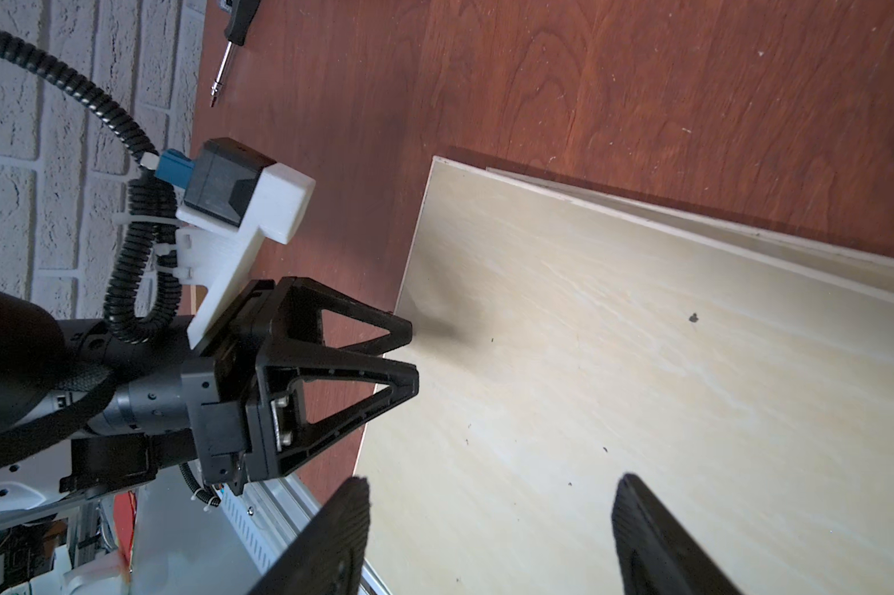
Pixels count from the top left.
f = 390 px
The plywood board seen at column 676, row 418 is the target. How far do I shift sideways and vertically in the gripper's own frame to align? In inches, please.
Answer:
3.4 right, 2.0 down
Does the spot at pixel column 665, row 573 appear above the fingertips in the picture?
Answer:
no
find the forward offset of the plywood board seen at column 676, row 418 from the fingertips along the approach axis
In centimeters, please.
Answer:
7.8
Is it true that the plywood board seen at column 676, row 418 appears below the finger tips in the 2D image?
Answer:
no
